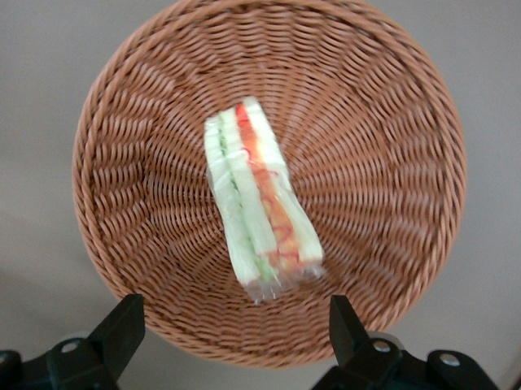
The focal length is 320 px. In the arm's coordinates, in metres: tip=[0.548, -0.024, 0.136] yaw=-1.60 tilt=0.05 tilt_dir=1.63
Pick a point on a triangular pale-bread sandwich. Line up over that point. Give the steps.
Triangular pale-bread sandwich: pixel (260, 203)
Going straight down, the gripper lands at: (255, 229)
Gap right in the image ~ 0.011 m
Gap up in the image ~ 0.046 m
Image right, in the arm's axes = (cos(yaw), sin(yaw)) = (cos(-1.60), sin(-1.60)) = (-0.029, -1.000)
Image up, in the arm's axes = (-sin(yaw), cos(yaw)) = (1.000, -0.029)
Move = gap right * image right + gap up * image up = 0.011 * (-0.029, -1.000) + 0.046 * (1.000, -0.029) = (0.046, -0.012) m
Target = tip + move = (0.548, -0.024) + (0.046, -0.012) = (0.594, -0.036) m
Distance to move = sqrt(0.046**2 + (-0.012)**2) = 0.048 m
Lined up to begin with (within 0.02 m)? 0.048 >= 0.02, so no
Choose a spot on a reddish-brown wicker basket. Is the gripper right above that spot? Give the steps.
Reddish-brown wicker basket: pixel (123, 123)
Going straight down, the gripper lands at: (255, 229)
Gap right in the image ~ -0.100 m
Gap up in the image ~ 0.098 m
Image right, in the arm's axes = (cos(yaw), sin(yaw)) = (cos(-1.60), sin(-1.60)) = (-0.029, -1.000)
Image up, in the arm's axes = (-sin(yaw), cos(yaw)) = (1.000, -0.029)
Move = gap right * image right + gap up * image up = -0.100 * (-0.029, -1.000) + 0.098 * (1.000, -0.029) = (0.101, 0.097) m
Target = tip + move = (0.548, -0.024) + (0.101, 0.097) = (0.649, 0.073) m
Distance to move = sqrt(0.101**2 + 0.097**2) = 0.140 m
Lined up (within 0.02 m)? 0.140 >= 0.02, so no
